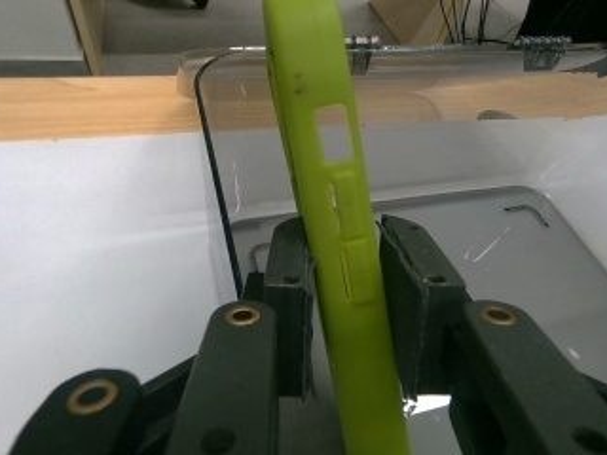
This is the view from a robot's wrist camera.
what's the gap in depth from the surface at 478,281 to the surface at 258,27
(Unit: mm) Roughly 1389 mm.
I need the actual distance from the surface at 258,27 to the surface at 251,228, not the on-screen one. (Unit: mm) My estimate is 1604 mm.
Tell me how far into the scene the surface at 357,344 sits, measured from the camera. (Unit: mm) That's 93 mm.
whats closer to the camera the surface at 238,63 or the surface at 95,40 The surface at 238,63 is nearer the lens.
